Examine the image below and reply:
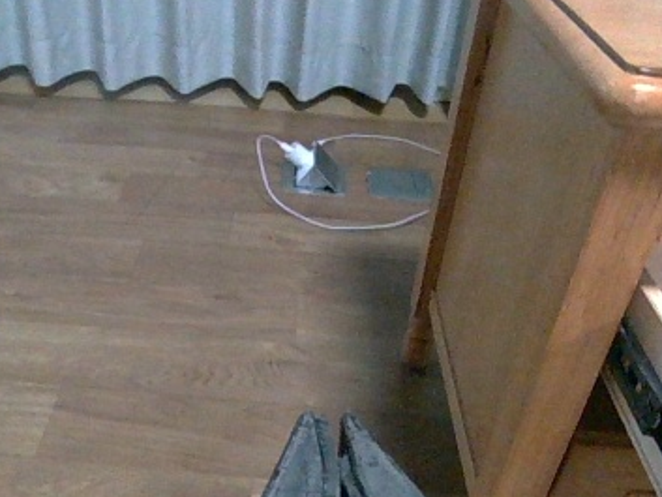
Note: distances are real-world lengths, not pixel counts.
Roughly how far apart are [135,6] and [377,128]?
579mm

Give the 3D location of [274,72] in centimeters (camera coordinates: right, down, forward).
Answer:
(-12.6, -38.6, 166.9)

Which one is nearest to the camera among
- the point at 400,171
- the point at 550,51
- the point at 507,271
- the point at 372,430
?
the point at 550,51

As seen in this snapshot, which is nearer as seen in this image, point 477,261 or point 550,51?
point 550,51

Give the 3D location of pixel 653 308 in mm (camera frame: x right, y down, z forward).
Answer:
(181, 35, 443)

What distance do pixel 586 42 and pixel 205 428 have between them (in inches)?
24.11

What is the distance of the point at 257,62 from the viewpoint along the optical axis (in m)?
1.647

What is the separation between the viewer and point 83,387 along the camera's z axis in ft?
2.923

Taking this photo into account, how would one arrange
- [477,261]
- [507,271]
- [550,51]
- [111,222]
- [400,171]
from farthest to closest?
[400,171] > [111,222] > [477,261] > [507,271] > [550,51]

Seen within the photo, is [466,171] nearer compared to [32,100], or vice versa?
[466,171]

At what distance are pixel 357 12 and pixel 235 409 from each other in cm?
101.0

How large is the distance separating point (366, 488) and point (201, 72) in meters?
1.649

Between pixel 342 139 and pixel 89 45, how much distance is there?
0.586 metres

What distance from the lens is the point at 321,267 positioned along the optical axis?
1.185 metres

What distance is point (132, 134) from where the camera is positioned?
5.029 ft

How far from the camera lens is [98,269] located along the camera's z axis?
1107 mm

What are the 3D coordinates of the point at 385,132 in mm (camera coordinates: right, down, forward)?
(115, -252, 1677)

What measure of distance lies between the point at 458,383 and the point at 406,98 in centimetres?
115.9

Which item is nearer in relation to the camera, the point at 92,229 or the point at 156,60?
the point at 92,229

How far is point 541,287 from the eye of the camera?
48.7cm

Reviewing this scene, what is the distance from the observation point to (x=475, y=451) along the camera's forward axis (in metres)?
0.645

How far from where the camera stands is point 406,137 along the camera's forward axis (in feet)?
5.440

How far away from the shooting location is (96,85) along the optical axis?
1741 mm
